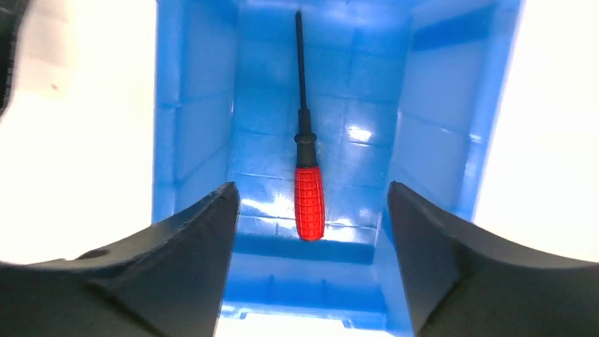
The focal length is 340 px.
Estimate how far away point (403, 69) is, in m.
0.257
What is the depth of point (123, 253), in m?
0.074
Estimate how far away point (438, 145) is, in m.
0.192
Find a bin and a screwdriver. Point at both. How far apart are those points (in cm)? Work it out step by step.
Bin: at (411, 15), depth ≈ 24.7 cm
Screwdriver: at (308, 190), depth ≈ 25.8 cm
Gap across the image ≈ 14.8 cm
Depth gap = 25.8 - 24.7 = 1.1 cm
Straight-line distance = sqrt(gap across the image^2 + depth gap^2) = sqrt(14.8^2 + 1.1^2) = 14.8 cm
